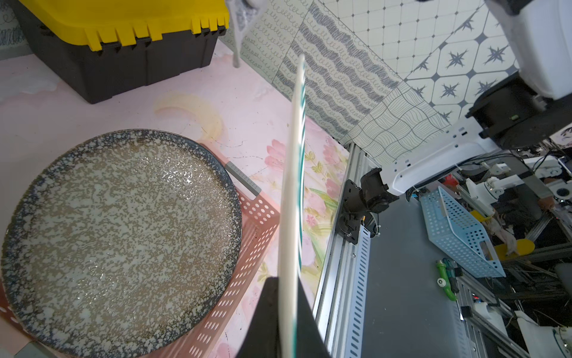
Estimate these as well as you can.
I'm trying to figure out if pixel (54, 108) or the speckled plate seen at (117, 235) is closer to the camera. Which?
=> The speckled plate seen at (117, 235), by the look of it.
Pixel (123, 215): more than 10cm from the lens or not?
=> Yes.
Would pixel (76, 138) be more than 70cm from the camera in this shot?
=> No.
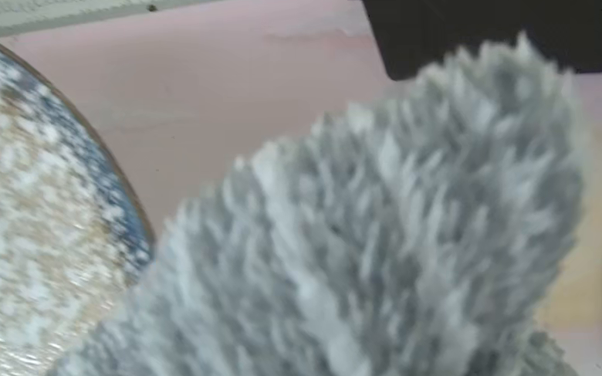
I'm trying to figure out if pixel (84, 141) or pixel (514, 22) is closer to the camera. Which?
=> Pixel (84, 141), by the look of it.
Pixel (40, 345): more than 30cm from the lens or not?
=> No.
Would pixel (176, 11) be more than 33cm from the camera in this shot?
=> Yes.
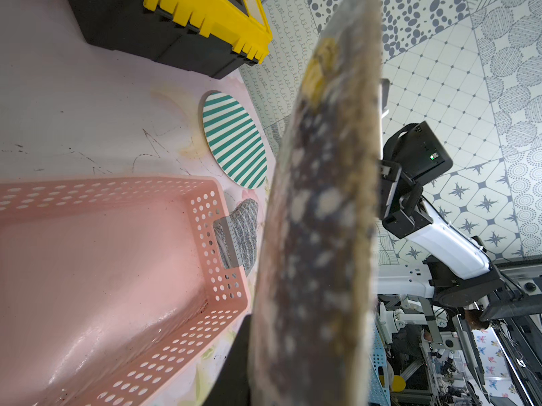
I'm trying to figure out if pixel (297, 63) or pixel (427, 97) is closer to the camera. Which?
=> Pixel (427, 97), by the look of it.
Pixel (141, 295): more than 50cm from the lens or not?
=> No.
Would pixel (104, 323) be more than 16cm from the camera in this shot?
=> Yes.
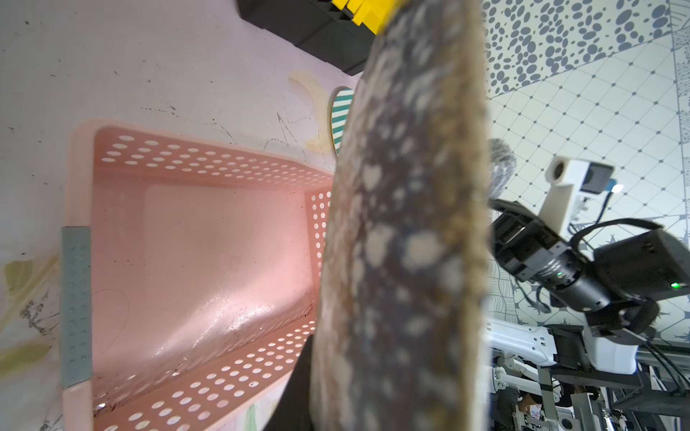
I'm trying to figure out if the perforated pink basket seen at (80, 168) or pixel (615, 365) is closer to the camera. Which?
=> The perforated pink basket seen at (80, 168), by the look of it.
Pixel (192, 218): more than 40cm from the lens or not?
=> No.
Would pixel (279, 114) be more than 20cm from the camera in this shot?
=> Yes.
